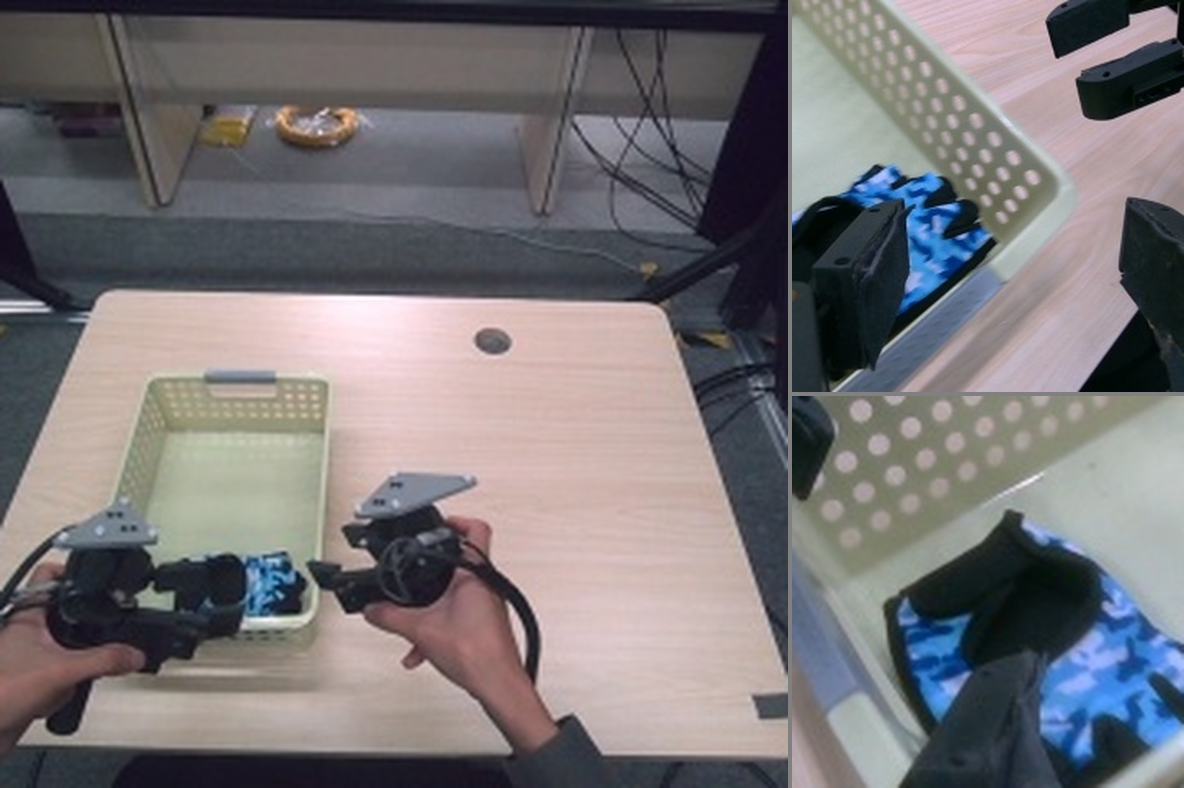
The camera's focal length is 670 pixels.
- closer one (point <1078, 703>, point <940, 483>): Point <1078, 703>
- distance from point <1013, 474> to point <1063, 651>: 139 millimeters
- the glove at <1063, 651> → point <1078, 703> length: 18 millimeters
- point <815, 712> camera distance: 280 millimeters
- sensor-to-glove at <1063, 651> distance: 217 millimeters
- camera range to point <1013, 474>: 332 millimeters
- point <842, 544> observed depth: 309 millimeters
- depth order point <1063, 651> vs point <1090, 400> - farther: Point <1090, 400>
